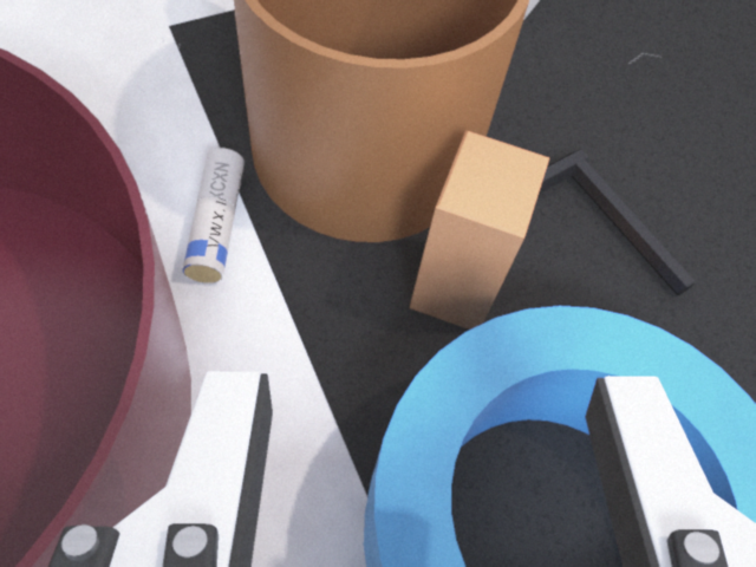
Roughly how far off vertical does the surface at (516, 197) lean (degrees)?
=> 90 deg
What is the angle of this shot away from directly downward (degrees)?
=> 28 deg
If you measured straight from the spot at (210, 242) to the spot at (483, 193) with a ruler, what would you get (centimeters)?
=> 10.0 centimetres
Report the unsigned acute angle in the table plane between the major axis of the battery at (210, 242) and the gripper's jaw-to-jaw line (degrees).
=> 87 deg
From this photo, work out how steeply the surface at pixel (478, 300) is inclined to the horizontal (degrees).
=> 90 deg
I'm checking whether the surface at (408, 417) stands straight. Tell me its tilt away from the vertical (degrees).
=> 90 deg
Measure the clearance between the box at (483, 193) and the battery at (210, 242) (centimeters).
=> 6.6 centimetres
